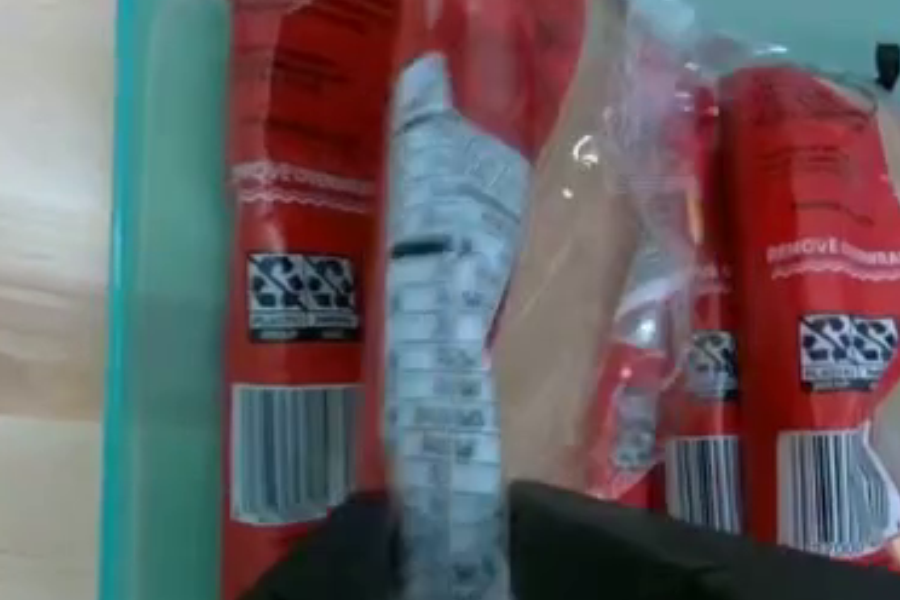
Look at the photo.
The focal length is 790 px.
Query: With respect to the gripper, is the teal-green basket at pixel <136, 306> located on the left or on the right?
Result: Left.
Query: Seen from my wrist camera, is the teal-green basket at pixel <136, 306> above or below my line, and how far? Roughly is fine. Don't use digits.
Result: Fourteen millimetres up.
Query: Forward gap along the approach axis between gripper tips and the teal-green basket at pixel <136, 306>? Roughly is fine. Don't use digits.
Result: Sixty-eight millimetres.
